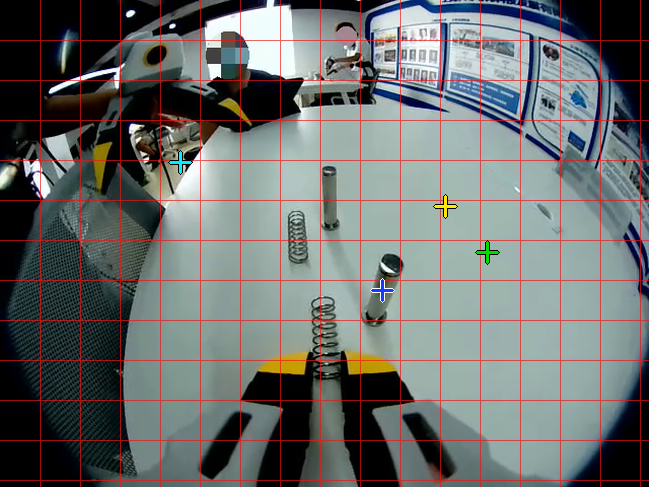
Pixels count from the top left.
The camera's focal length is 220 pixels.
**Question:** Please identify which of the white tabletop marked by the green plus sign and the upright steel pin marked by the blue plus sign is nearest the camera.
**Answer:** upright steel pin

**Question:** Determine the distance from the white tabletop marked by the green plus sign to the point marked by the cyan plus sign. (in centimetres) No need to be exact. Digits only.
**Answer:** 362

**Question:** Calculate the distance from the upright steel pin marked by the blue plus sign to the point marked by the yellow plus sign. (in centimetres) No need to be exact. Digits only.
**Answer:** 17

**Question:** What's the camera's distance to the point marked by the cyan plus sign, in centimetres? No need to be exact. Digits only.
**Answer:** 250

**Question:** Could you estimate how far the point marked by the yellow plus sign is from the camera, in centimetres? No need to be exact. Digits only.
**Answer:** 22

